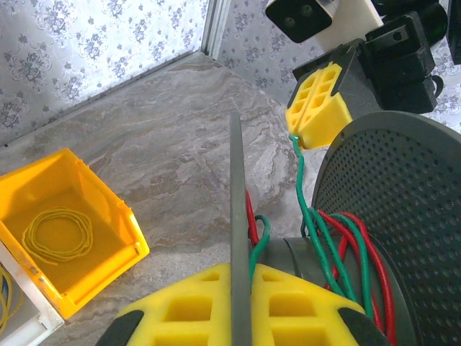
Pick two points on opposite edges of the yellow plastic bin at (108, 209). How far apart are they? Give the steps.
Actual span ~ 18.3 cm
Edge pixels: (20, 169), (111, 282)
Span in the image = sqrt((111 - 20)**2 + (282 - 169)**2) = 145 px
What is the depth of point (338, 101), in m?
0.18
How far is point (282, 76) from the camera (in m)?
0.78
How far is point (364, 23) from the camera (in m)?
0.20
